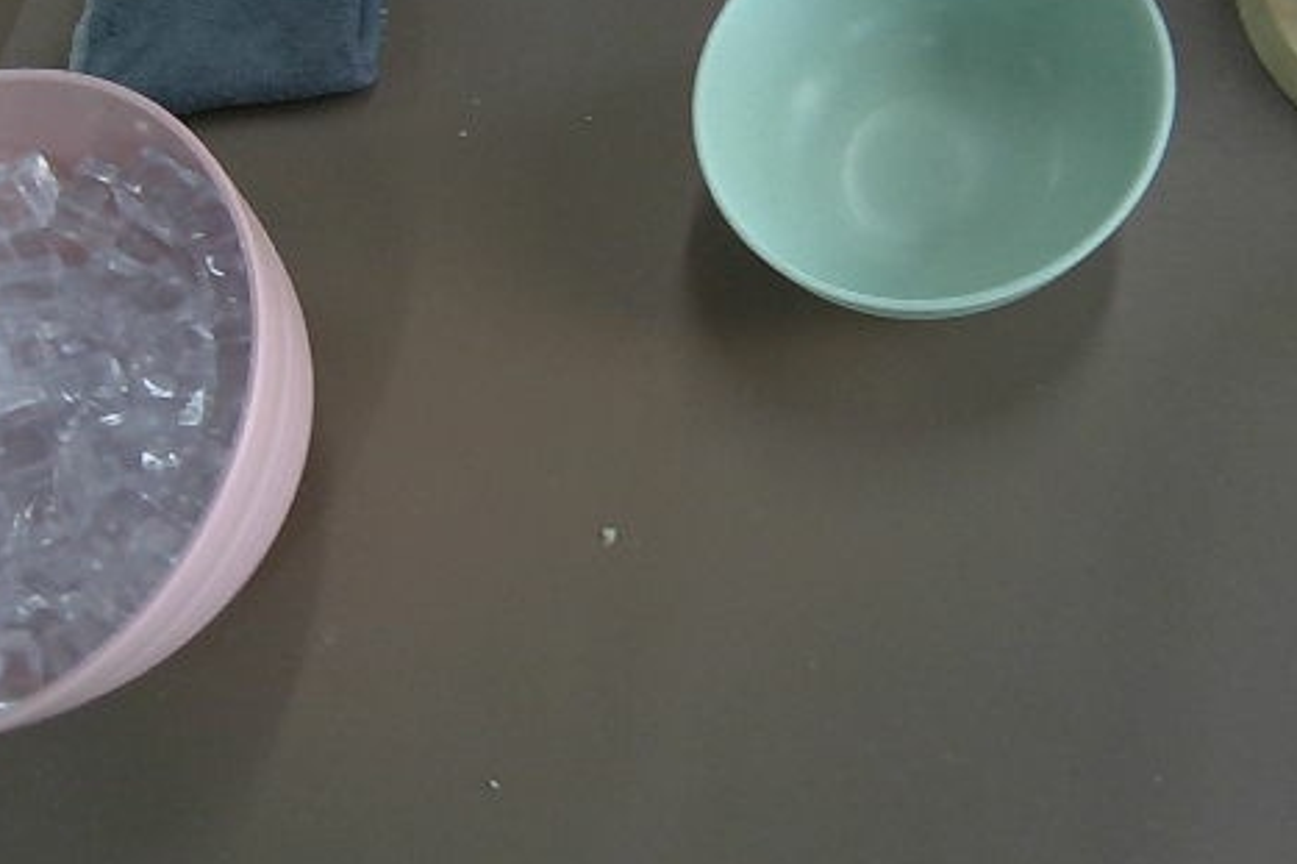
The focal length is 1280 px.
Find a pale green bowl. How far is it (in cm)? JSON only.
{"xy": [937, 84], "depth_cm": 41.2}
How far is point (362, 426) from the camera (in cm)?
43.4
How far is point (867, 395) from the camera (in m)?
0.401
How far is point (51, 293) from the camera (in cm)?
40.8
